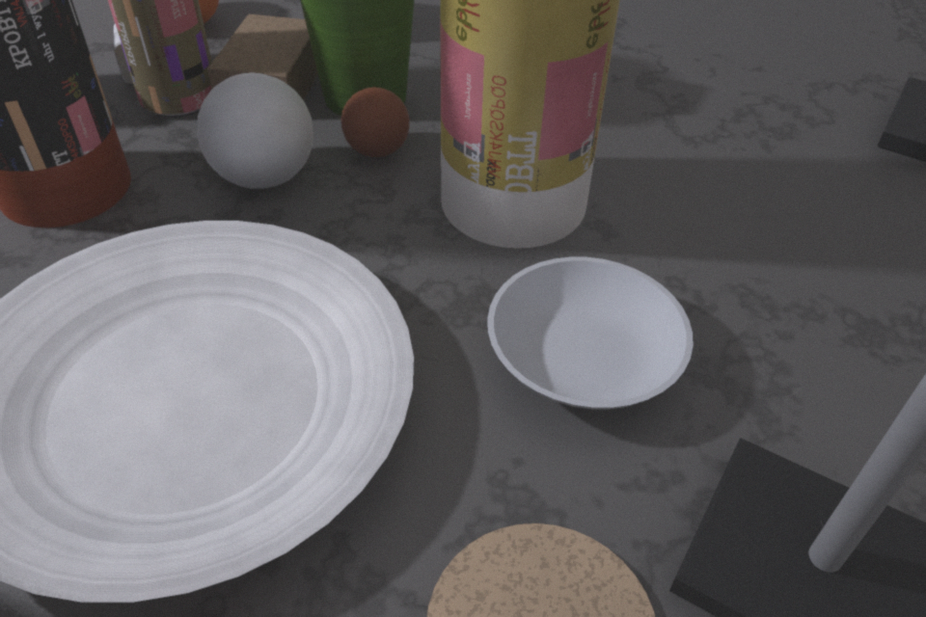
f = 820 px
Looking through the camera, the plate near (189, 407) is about 378 millimetres away.
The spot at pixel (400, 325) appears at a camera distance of 391 millimetres.
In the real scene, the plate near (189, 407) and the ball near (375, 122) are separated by 208 millimetres, point to point.
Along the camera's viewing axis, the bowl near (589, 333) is 414 millimetres out.
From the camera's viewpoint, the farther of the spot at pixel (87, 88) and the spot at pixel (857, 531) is the spot at pixel (87, 88).
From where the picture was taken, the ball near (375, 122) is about 491 millimetres away.
